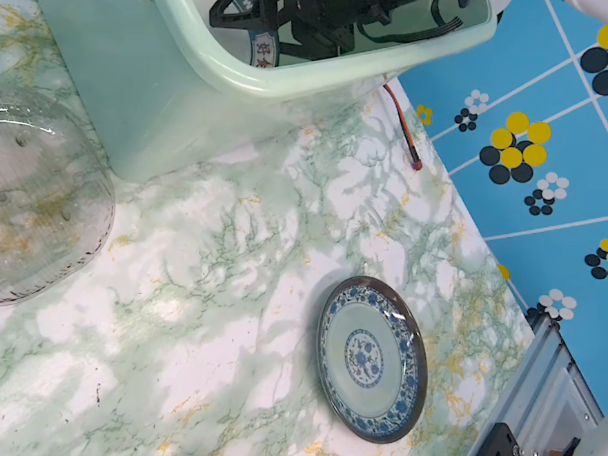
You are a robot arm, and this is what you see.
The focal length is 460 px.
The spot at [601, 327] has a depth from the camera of 28.8 inches.
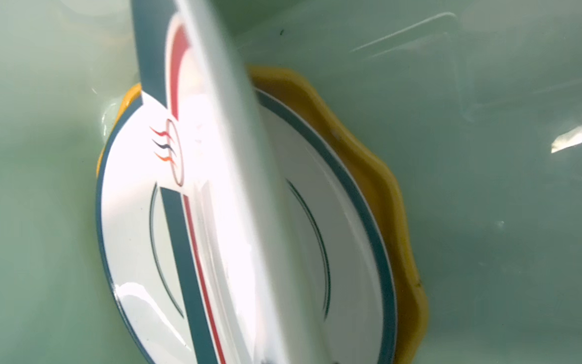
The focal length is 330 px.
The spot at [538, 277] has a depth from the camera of 5.0 inches.
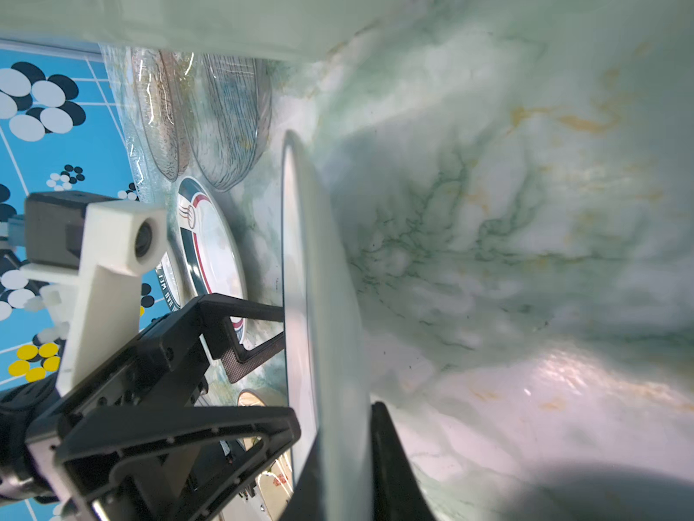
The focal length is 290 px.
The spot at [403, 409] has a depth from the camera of 6.3 inches.
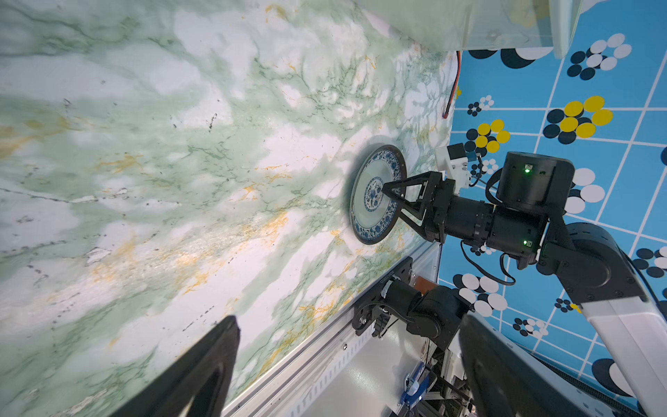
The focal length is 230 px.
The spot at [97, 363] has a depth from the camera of 6.5 inches.
